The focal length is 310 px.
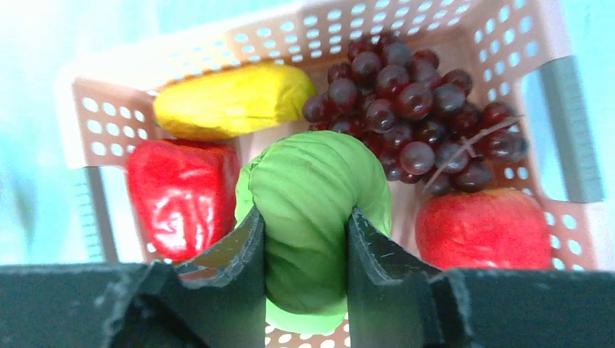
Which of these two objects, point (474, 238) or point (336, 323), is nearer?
point (336, 323)

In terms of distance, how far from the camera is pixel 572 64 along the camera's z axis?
0.548 feet

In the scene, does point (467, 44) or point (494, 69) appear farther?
point (467, 44)

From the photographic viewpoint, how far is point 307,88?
0.730ft

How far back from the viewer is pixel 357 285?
97mm

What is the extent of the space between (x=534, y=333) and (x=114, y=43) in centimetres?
34.0

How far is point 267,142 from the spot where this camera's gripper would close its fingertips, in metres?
0.122

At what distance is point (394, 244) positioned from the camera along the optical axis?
0.094 meters

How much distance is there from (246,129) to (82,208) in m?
0.114

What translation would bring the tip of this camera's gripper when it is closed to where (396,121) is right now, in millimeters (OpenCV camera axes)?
(52, -49, 36)

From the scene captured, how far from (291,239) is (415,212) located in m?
0.159

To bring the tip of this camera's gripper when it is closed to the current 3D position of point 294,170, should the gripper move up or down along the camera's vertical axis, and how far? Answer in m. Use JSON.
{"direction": "up", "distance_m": 0.019}

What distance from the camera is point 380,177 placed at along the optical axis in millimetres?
143

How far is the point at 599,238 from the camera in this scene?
0.165 metres

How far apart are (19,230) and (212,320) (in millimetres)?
332

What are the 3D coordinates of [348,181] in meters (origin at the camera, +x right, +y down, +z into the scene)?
(0.015, 0.002, 0.126)

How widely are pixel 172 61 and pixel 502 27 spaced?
0.717 feet

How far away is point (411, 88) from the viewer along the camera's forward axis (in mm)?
178

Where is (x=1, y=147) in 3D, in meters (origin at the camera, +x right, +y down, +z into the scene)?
(-0.283, -0.026, 0.283)

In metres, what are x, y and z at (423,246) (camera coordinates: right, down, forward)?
(0.073, 0.046, 0.200)

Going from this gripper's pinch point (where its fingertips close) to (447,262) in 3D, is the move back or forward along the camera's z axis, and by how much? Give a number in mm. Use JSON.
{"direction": "forward", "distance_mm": 34}

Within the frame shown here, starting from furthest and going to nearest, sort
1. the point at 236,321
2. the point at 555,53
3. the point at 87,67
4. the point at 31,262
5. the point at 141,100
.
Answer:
the point at 31,262 > the point at 141,100 > the point at 87,67 > the point at 555,53 > the point at 236,321

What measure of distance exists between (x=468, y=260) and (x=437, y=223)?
2.7cm

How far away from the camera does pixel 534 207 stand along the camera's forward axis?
0.572 feet

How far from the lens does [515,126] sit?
18.9 centimetres

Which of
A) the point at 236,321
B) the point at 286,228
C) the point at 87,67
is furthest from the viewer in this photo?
the point at 87,67
